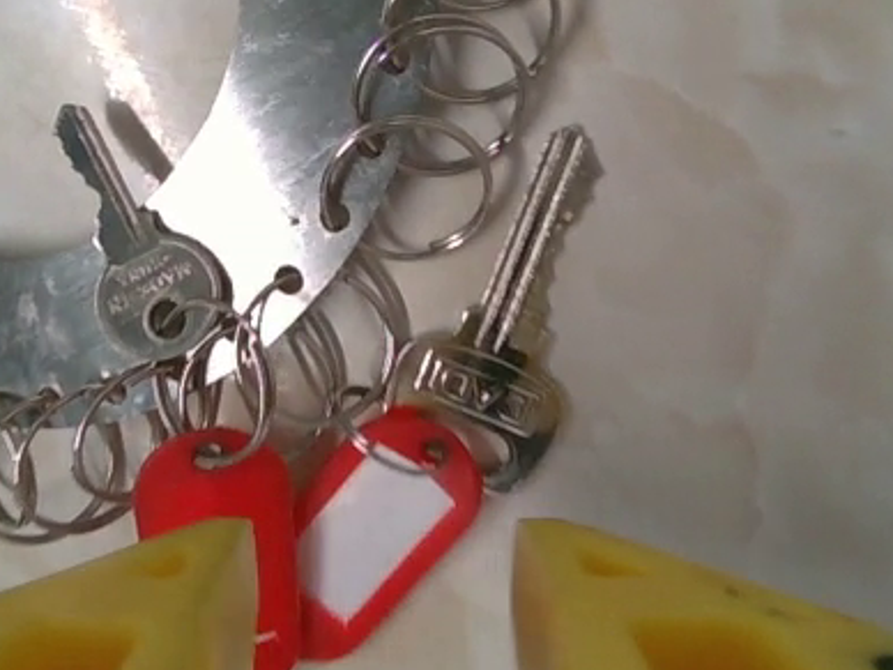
Taking image rows numbered from the bottom, is the row of the red-tagged key @ [376, 523] minus the row of the silver key @ [162, 270] positive or negative? negative
Is the silver key @ [162, 270]'s pixel x-coordinate less than half the image width? yes
If the image were mirrored left-to-right, which side would the silver key @ [162, 270] be on relative to the red-tagged key @ [376, 523], right or left? right
